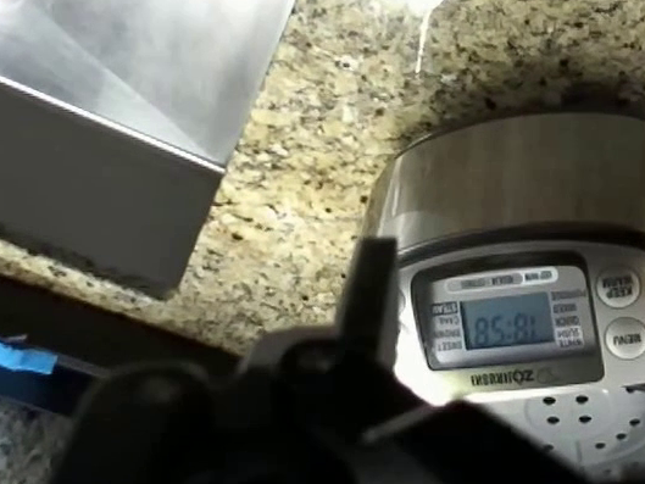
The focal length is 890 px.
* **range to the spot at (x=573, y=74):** 50 centimetres.
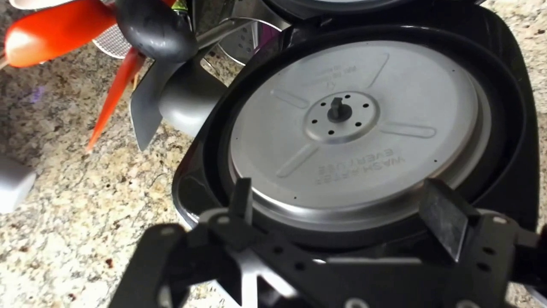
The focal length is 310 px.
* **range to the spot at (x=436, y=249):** 15 centimetres.
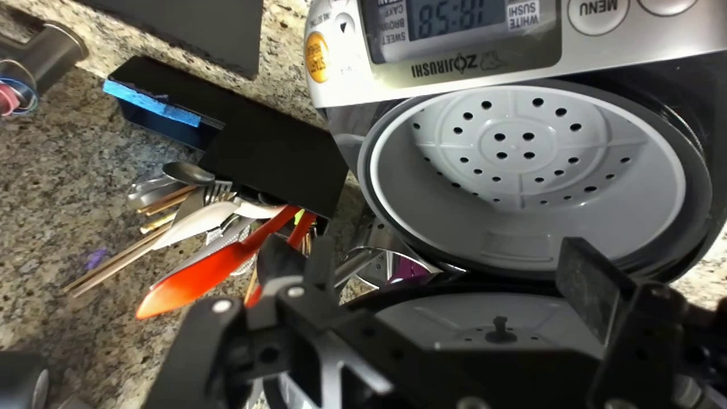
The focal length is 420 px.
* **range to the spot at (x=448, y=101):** 29 centimetres.
